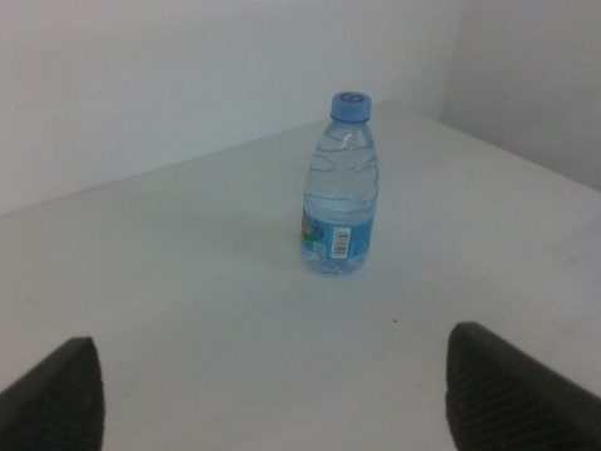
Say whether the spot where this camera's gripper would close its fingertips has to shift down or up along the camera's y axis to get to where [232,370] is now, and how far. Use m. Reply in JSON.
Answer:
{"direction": "down", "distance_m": 0.081}

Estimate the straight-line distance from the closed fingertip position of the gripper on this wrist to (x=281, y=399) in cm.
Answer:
31.2

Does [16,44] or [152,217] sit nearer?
[16,44]

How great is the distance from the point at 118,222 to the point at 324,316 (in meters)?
0.263

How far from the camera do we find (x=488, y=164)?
2.510 ft

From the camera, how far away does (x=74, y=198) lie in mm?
639

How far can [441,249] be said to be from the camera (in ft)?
1.921

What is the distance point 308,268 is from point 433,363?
0.151 m

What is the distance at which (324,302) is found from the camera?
50.8 cm

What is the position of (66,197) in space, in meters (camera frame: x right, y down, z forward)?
(-0.266, -0.032, 0.632)

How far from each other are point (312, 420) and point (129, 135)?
1.275 ft

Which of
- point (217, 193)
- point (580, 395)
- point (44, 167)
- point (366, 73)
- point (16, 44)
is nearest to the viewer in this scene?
point (580, 395)

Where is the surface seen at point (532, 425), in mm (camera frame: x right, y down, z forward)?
(35, 31, 90)

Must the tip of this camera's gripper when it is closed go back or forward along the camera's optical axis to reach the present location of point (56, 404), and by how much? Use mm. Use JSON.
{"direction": "back", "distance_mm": 29}

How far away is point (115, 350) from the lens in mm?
449

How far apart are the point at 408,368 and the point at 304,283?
5.00 inches

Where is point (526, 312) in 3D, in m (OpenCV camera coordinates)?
(0.195, 0.076, 0.510)

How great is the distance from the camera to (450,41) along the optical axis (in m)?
0.927

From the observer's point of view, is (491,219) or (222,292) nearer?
(222,292)

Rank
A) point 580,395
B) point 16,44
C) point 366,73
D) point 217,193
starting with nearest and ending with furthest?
1. point 580,395
2. point 16,44
3. point 217,193
4. point 366,73

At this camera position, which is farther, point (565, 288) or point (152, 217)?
point (152, 217)

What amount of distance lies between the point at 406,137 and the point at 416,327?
0.415 m

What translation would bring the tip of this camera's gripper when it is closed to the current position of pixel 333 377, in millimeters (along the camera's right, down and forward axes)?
(29, 85, 317)

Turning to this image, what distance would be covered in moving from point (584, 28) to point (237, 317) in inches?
24.31

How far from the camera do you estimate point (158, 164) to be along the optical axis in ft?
2.225

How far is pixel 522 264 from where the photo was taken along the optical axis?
0.569 m

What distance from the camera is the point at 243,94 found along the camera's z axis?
0.708 meters
